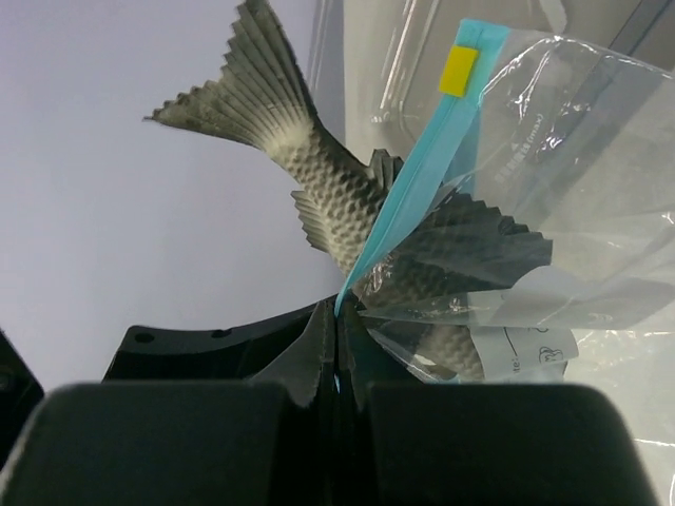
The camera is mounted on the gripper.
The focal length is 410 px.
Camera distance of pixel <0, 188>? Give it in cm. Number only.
48.9
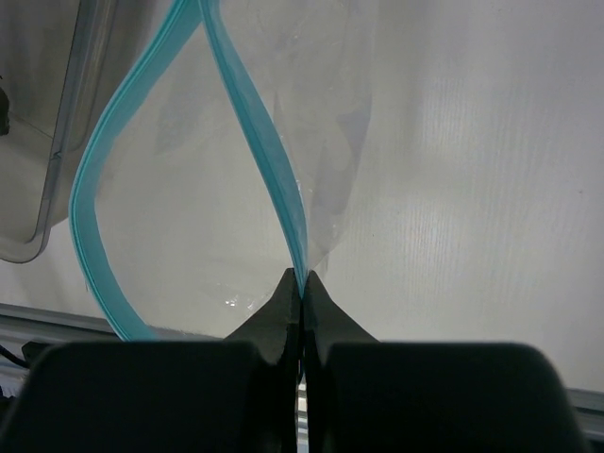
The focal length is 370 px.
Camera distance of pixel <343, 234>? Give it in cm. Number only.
31.1
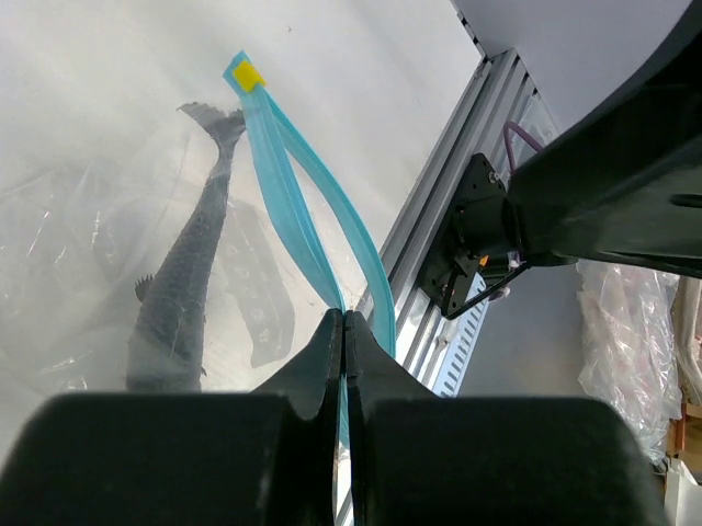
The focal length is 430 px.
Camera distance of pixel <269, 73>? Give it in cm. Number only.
34.4
